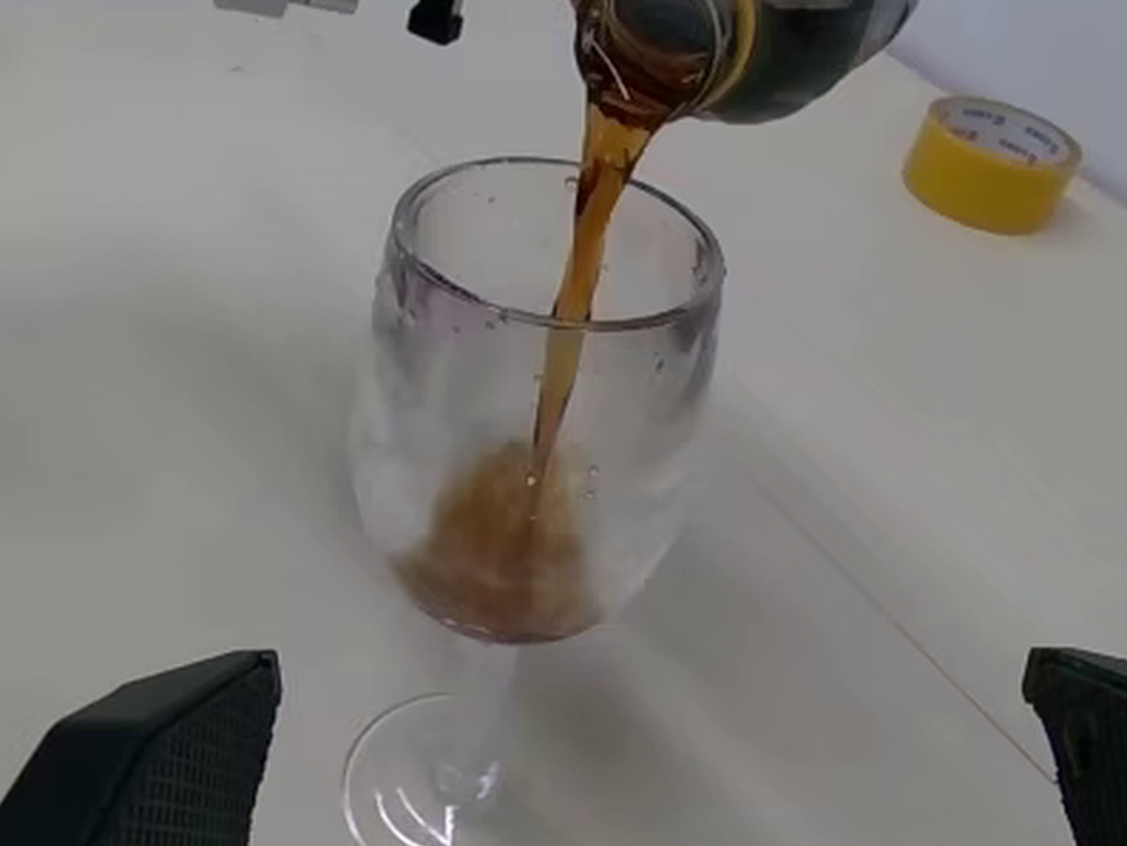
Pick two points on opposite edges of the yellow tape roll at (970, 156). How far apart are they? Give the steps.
Physical size ≈ 8.2 cm
Opposite edges: (921, 134), (1061, 197)
Size in pixels = √((1061 - 921)² + (197 - 134)²) = 154 px
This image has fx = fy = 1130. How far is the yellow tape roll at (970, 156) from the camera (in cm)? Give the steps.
Depth = focal length × physical size / size in pixels = 1130 × 8.2 / 154 = 60.2 cm
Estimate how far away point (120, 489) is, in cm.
37.9
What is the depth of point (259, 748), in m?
0.100
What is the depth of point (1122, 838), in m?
0.087
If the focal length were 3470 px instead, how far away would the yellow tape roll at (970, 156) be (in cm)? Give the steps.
Depth = focal length × physical size / size in pixels = 3470 × 8.2 / 154 = 184.8 cm
